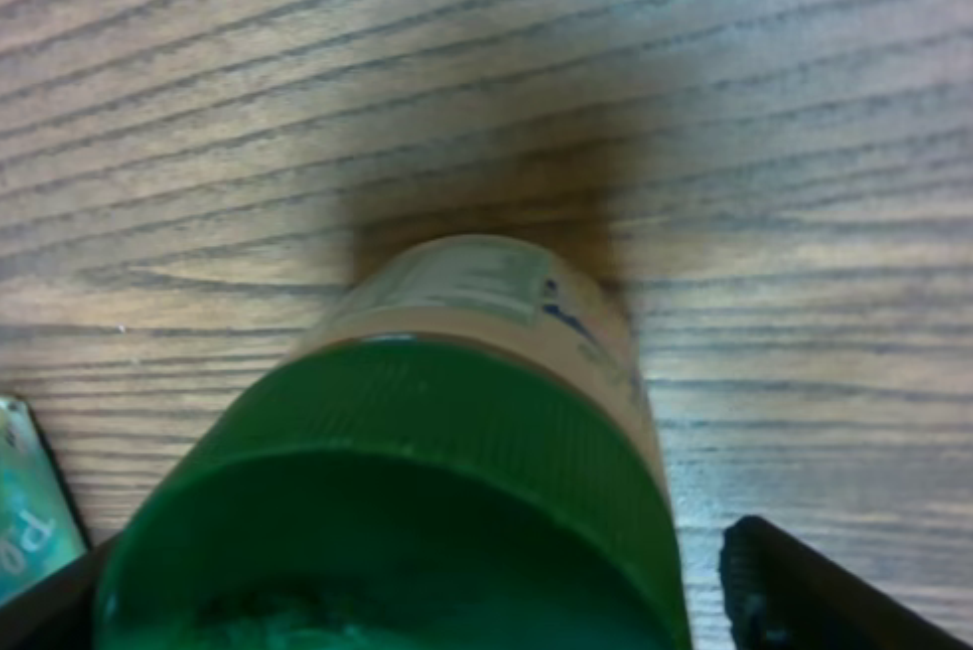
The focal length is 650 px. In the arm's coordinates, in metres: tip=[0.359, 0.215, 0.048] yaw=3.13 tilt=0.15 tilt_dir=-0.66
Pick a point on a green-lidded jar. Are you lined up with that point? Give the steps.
Green-lidded jar: pixel (408, 519)
Where the gripper would land: (504, 386)
Offset right in the picture ≈ -0.001 m
Offset up in the picture ≈ 0.027 m, after correcting for the viewing angle (in raw pixels, the point is below the landing spot)
Picture right, in the arm's axes = (cos(yaw), sin(yaw)) = (cos(3.13), sin(3.13)) = (-1.000, 0.012)
Picture up, in the arm's axes = (-sin(yaw), cos(yaw)) = (-0.012, -1.000)
Move = offset right × picture right + offset up × picture up = -0.001 × (-1.000, 0.012) + 0.027 × (-0.012, -1.000) = (0.001, -0.027) m
Target = tip + move = (0.359, 0.215) + (0.001, -0.027) = (0.360, 0.188) m
Length of the move = √(0.001² + (-0.027)²) = 0.027 m
Lined up (within 0.02 m)? 0.027 ≥ 0.02, so no
